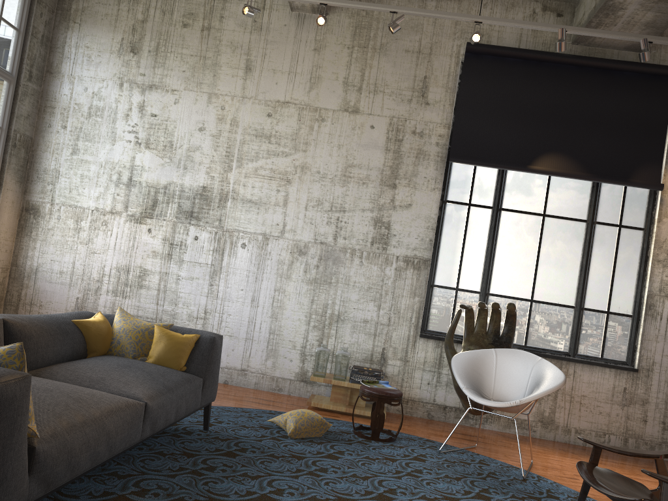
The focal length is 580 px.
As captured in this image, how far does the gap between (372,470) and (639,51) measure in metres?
5.76

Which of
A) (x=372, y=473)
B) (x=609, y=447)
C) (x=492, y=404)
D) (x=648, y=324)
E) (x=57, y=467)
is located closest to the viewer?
(x=57, y=467)

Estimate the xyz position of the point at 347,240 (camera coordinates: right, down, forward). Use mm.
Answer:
(162, -348, 6985)

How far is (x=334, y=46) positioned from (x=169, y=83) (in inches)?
83.2

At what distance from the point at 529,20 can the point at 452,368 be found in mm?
4358

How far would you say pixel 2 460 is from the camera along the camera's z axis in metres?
2.11

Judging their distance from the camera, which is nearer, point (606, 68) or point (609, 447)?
point (609, 447)

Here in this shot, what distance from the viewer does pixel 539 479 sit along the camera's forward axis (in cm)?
493

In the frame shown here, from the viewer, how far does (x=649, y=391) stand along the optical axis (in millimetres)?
6646

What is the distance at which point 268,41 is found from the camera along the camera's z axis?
283 inches

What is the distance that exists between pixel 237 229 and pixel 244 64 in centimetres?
207

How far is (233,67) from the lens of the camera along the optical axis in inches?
283

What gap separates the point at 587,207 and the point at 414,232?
2081mm

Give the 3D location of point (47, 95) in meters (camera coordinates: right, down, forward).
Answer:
(-3.65, -2.21, 7.36)

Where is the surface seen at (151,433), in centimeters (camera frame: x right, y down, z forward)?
(-113, 102, 358)

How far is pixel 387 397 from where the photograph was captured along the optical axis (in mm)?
5389

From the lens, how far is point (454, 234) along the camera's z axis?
700cm

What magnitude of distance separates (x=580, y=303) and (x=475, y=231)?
1477mm

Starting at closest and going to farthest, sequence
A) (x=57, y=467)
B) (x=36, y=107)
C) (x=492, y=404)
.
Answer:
(x=57, y=467)
(x=492, y=404)
(x=36, y=107)

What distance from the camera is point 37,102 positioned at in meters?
7.33

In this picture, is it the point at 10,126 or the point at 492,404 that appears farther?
the point at 10,126

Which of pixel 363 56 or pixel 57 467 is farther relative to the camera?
pixel 363 56

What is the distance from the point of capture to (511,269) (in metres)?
6.93
